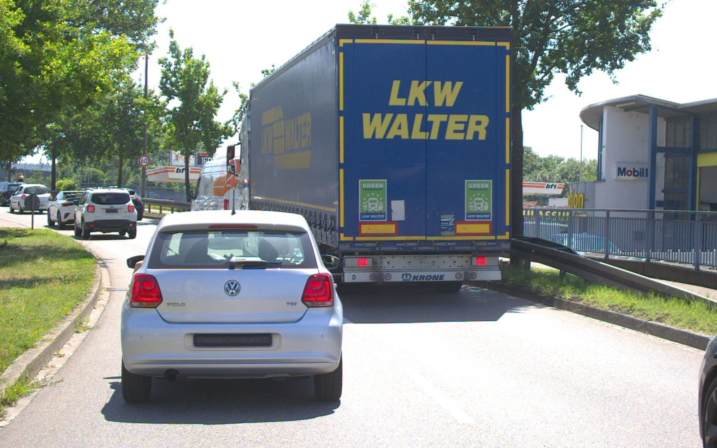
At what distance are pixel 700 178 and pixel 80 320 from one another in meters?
36.2

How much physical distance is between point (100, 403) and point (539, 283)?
1194 centimetres

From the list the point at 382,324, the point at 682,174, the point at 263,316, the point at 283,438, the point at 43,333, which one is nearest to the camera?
the point at 283,438

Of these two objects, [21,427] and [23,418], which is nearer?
[21,427]

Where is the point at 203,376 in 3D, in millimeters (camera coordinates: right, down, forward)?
(-1085, 1059, 9157)

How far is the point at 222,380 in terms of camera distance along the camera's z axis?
9.21 meters

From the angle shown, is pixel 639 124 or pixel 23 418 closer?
pixel 23 418

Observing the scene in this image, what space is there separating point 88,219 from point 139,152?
23468 mm

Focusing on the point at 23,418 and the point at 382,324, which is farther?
the point at 382,324

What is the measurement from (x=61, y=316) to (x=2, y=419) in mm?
6252

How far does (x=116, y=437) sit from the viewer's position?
846 cm

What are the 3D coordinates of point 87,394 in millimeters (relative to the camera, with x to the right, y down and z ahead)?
(-2146, 1341, 10353)

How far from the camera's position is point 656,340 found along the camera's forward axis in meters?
14.7

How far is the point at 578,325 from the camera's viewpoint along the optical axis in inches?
640

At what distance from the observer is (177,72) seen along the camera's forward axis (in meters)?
58.4

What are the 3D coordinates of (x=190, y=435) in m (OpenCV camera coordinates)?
(-1.10, 1.38, 8.61)

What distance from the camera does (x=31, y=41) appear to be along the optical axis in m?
21.1

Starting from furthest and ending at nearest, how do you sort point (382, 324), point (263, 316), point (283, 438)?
point (382, 324), point (263, 316), point (283, 438)

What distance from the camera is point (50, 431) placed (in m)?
8.75

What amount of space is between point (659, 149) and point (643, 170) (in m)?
1.12

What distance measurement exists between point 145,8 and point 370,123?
16.6m

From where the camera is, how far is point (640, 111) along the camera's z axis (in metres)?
49.5

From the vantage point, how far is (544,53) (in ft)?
75.9
